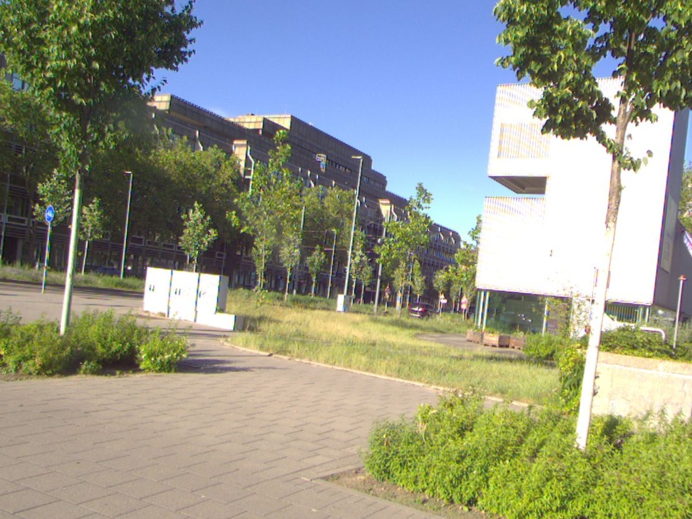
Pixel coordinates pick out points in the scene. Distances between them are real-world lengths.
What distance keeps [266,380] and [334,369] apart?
2.23 meters

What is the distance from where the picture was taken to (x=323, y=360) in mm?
11547

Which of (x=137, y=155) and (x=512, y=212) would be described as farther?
(x=512, y=212)

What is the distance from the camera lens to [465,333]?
37.3 meters

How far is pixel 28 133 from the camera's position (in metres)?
58.0

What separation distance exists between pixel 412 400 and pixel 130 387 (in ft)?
11.5

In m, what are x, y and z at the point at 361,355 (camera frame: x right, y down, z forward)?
(0.31, 1.73, 12.03)

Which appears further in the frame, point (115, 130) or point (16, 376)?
point (115, 130)

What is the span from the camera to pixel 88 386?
7.50m

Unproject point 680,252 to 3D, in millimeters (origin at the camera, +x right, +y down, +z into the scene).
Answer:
(19202, -408, 35447)

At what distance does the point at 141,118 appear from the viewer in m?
9.54

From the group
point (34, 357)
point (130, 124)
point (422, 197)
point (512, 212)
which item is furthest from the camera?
point (422, 197)

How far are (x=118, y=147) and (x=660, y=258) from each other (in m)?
27.9

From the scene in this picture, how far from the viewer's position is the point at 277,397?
7.83m

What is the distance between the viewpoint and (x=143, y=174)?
75.2 metres

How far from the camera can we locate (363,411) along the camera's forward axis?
7537 millimetres

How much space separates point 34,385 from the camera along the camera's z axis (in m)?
7.31

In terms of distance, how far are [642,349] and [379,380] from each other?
4.24 m

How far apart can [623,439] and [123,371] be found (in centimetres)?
636

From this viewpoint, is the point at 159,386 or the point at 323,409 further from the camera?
the point at 159,386

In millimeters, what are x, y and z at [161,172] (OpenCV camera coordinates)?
(-19500, -8740, 73197)

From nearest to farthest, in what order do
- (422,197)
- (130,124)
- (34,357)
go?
(34,357), (130,124), (422,197)

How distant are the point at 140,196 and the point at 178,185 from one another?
475cm
